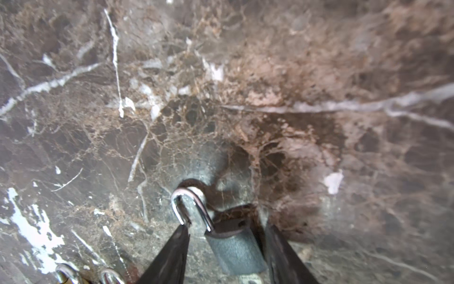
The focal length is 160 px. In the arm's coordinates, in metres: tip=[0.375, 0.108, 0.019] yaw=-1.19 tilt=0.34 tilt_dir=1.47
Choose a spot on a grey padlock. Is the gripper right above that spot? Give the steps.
Grey padlock: pixel (236, 251)
Going straight down, the gripper lands at: (224, 231)
Gap right in the image ≈ 0.008 m
Gap up in the image ≈ -0.011 m
Image right, in the arm's axes = (cos(yaw), sin(yaw)) = (cos(-1.19), sin(-1.19)) = (0.372, -0.928)
Image up, in the arm's axes = (-sin(yaw), cos(yaw)) = (0.928, 0.372)
Move = gap right × image right + gap up × image up = 0.008 × (0.372, -0.928) + (-0.011) × (0.928, 0.372) = (-0.007, -0.012) m
Target = tip + move = (0.375, 0.108) + (-0.007, -0.012) = (0.368, 0.096) m
Length of the move = √((-0.007)² + (-0.012)²) = 0.014 m
Lined up (within 0.02 m)? 0.014 < 0.02, so yes
